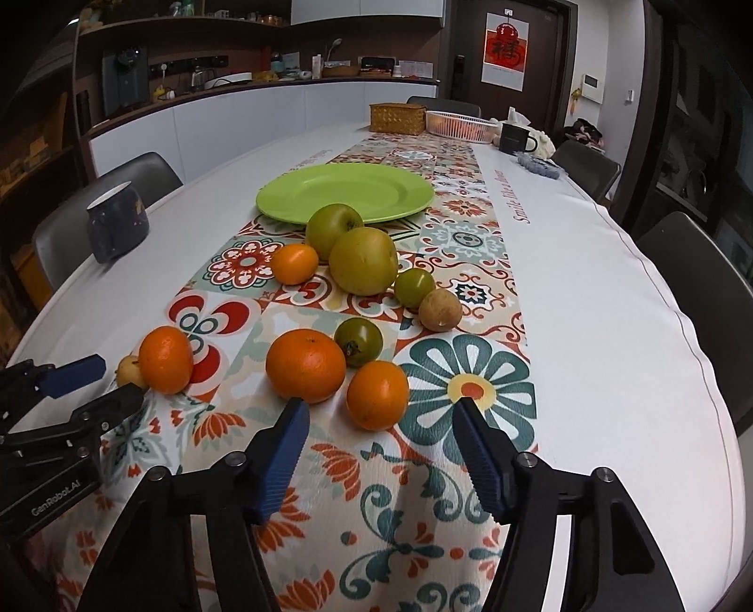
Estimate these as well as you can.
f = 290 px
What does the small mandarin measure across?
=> 0.037 metres.
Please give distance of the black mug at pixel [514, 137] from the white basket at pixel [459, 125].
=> 0.177 metres.
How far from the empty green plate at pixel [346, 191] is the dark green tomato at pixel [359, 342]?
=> 0.279 metres.
